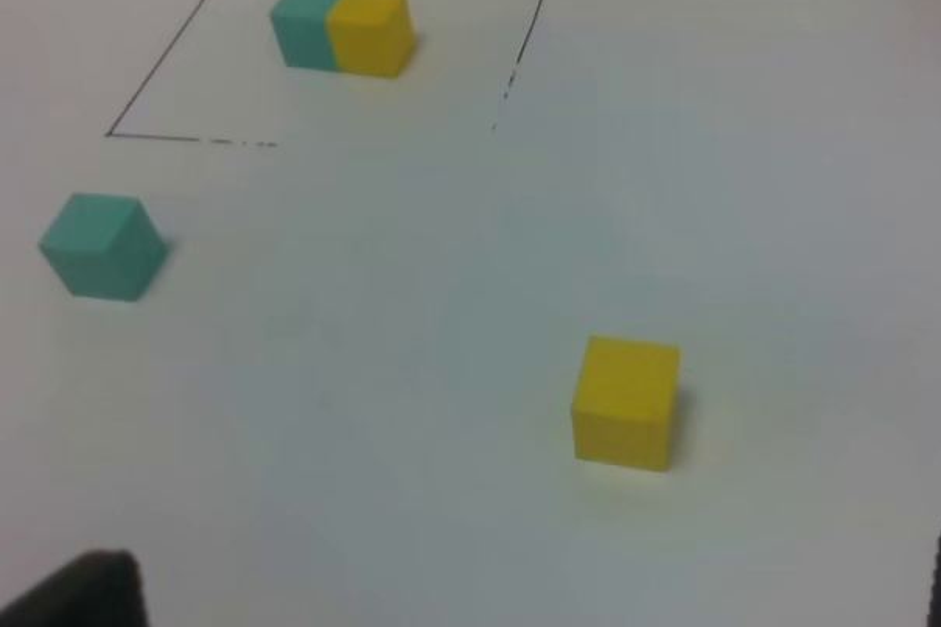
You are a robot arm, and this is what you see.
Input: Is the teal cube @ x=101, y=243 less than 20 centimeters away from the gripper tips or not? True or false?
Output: false
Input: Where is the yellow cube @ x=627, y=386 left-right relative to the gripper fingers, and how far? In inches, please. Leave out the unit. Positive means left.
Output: -2.3
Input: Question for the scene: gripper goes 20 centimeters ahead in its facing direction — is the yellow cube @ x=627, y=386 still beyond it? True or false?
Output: true
